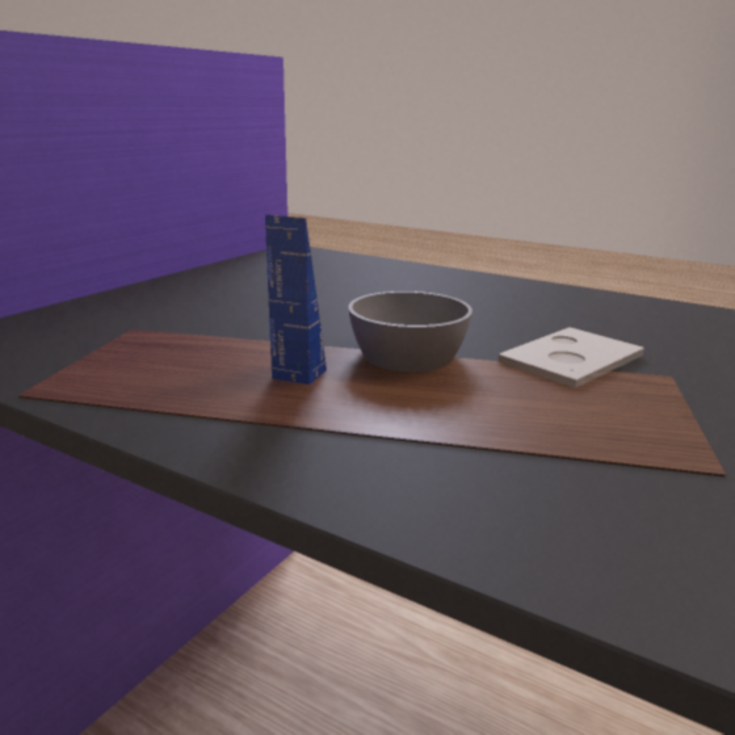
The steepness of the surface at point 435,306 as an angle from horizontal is 79 degrees.
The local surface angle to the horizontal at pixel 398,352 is 71 degrees.
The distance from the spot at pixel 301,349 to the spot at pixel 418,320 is 7.4 inches.
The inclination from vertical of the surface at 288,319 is 0 degrees.
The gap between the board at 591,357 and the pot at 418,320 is 1.6 inches.
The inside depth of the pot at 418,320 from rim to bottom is 1.9 inches.
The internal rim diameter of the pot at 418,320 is 4.9 inches.
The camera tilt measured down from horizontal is 22 degrees.
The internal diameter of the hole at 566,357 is 1.5 inches.
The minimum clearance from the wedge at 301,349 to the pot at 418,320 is 1.7 inches.
